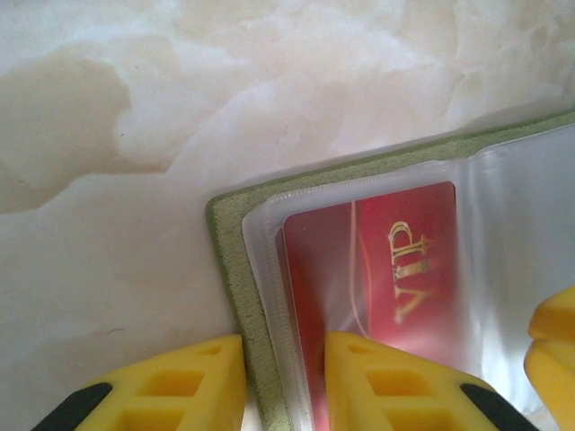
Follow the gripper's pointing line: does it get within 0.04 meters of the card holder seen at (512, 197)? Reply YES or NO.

NO

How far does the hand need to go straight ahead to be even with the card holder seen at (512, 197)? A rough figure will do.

around 0.04 meters

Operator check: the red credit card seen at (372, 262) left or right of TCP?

right

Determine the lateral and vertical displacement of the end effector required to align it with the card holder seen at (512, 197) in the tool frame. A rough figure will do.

0.08 meters to the right, then 0.03 meters up

